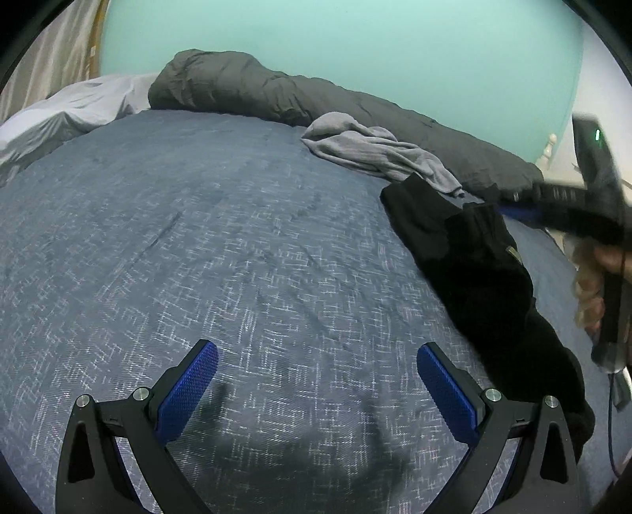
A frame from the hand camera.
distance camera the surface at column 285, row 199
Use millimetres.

about 342 mm

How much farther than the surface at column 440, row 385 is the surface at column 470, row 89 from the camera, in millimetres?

about 665 mm

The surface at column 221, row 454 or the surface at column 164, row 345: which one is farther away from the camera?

the surface at column 164, row 345

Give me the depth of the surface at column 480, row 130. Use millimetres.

about 876 mm

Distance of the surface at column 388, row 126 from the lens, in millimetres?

about 682 mm

